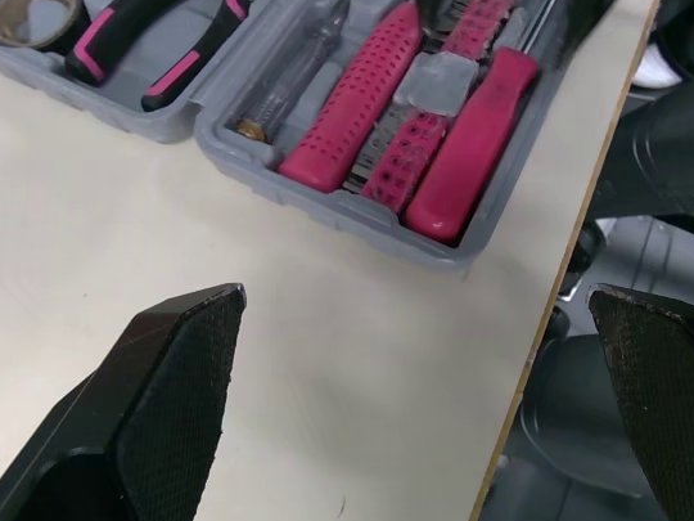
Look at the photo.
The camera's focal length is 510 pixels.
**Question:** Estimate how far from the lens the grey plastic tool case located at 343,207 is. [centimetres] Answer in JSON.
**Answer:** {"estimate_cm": 18.1}

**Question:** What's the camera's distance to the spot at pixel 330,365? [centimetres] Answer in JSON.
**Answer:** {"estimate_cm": 17.9}

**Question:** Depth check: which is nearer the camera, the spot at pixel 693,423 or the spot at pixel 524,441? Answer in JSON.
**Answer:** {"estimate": "spot at pixel 693,423"}

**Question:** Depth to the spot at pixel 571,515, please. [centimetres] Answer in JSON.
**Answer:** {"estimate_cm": 79.4}

